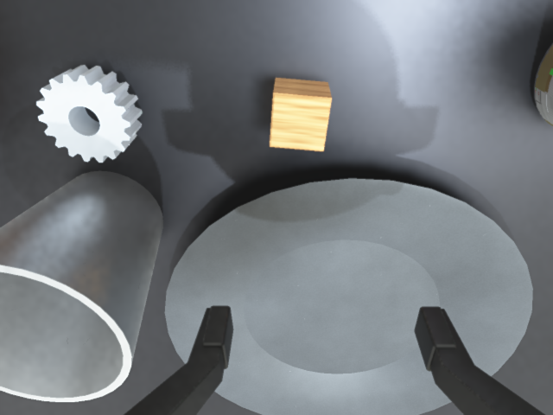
the plate near <348, 295> z distance from camera (millimetres) = 230
spatial distance the spot at <17, 2> to the cup near <92, 264> (millimetres) = 109
distance from camera to the cube near <300, 114> (millimetres) = 152
